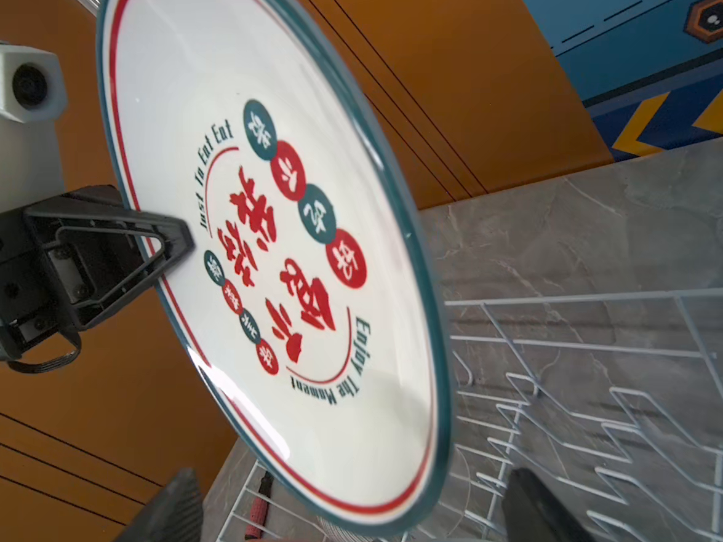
(1) The spot at (646, 250) and the spot at (664, 376): which one is nearer to the camera?
Solution: the spot at (664, 376)
(2) How far is the spot at (141, 517) from where the picture was taken?
Solution: roughly 0.076 m
(3) Can you tell how far the spot at (117, 518) is from the camera?
Solution: roughly 0.746 m
(4) If I'm looking through this camera, how far away is the spot at (701, 271)?
Solution: roughly 0.364 m
(5) Tell me the distance from the viewpoint to the spot at (613, 302).
Solution: roughly 0.406 m
(6) How far is the spot at (237, 493) from where the picture was taken?
Solution: roughly 0.696 m
(7) Measure the spot at (664, 376) to the spot at (613, 302), straight line.
Solution: roughly 0.084 m
